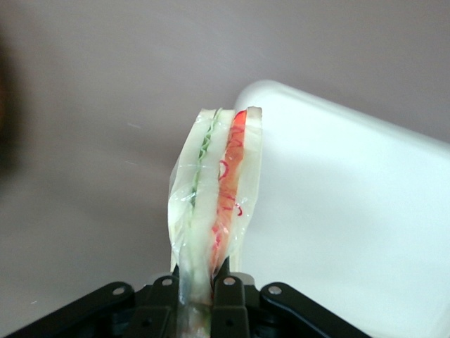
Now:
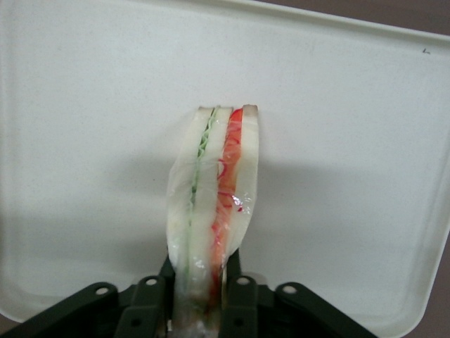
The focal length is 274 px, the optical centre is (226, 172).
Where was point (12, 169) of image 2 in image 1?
hidden
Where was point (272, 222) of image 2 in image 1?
[369, 262]
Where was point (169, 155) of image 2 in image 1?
[321, 209]
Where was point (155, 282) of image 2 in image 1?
on the gripper
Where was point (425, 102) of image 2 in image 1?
out of view
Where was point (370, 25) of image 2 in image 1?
out of view
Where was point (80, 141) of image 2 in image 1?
[270, 190]
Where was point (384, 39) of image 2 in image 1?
out of view
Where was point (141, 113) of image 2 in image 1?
[313, 181]
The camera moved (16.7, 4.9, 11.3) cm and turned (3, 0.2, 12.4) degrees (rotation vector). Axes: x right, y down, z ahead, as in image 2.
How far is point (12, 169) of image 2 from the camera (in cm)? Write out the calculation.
Match in image 1: hidden, so can't triangulate
Depth ≈ 20.7 cm
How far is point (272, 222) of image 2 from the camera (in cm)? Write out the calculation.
Match in image 1: (369, 262)
Lens distortion: small
Corrected for the turn = (369, 262) rotated by (-3, -0.2, -12.4) degrees = (388, 244)
Disparity in x = 388 - 272 = 116 px
Pixels from centre = 388 - 226 = 162 px
Depth = (focal length × move right - pixels from centre × move ahead) / disparity = (274 × 16.7 - 162 × 11.3) / 116 = (4575.8 - 1830.6) / 116 = 2745.2 / 116 = 23.7 cm
